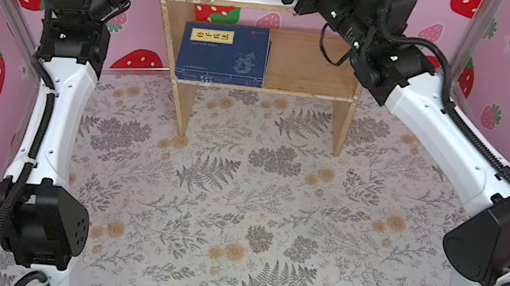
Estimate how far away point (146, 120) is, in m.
1.137
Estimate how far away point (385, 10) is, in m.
0.550
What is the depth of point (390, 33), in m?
0.579
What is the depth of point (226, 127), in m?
1.122
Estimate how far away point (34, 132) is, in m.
0.531
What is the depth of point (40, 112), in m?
0.541
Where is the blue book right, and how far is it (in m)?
(232, 55), 0.914 m
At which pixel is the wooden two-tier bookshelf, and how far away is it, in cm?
(305, 68), 95.0 cm
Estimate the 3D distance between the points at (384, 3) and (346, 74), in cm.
40.4
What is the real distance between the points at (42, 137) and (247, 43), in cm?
51.4
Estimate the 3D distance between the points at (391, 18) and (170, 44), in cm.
44.7
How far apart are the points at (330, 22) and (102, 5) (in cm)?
34.1
